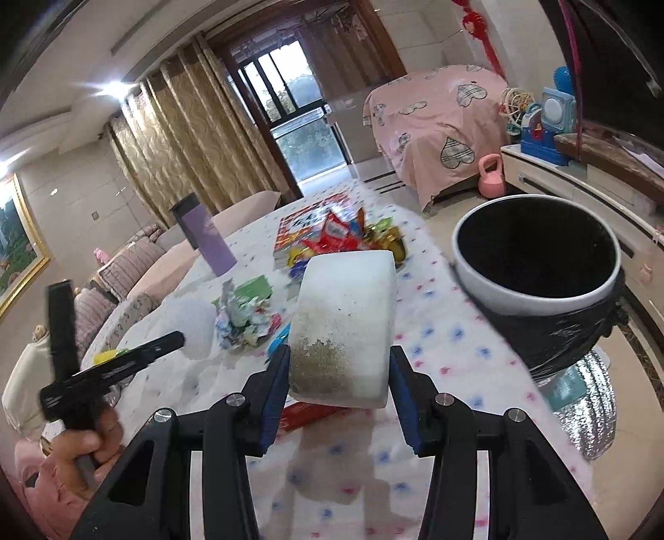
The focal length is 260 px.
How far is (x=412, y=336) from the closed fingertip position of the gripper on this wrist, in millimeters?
115

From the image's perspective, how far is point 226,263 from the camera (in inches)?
20.99

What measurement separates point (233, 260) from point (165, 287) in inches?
54.37

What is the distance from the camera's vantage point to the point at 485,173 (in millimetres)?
1175

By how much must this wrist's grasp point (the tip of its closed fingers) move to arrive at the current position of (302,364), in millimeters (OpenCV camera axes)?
(-17, -1, -20)

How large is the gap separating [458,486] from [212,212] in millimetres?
2718

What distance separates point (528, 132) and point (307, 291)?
4.243 ft

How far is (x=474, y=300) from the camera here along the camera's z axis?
212mm

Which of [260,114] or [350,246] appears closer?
[350,246]

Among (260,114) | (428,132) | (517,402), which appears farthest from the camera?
(260,114)

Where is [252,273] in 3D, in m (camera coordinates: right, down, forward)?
(-0.162, -0.021, 0.468)

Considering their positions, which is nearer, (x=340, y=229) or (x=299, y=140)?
(x=340, y=229)

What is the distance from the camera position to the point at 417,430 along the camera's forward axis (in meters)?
0.07

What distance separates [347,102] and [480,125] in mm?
2478

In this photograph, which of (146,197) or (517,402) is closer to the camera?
(517,402)

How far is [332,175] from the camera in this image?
3325 mm

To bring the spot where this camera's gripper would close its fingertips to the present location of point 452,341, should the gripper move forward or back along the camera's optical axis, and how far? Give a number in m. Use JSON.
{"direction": "forward", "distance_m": 0.068}

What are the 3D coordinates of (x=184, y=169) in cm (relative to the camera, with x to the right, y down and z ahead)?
(-151.2, -113.8, 200.7)

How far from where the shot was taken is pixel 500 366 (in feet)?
0.52

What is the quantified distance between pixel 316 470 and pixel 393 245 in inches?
9.57

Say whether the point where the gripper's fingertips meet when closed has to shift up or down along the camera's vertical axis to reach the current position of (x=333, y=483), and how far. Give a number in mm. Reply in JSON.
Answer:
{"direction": "down", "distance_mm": 105}

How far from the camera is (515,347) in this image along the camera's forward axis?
0.17 meters

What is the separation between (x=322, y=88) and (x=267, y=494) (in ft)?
12.43

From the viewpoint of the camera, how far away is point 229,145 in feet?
6.28

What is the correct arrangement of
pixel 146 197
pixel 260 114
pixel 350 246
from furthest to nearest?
pixel 146 197
pixel 260 114
pixel 350 246

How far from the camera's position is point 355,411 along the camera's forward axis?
0.606ft

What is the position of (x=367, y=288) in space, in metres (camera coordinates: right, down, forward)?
(0.014, 0.002, 0.121)
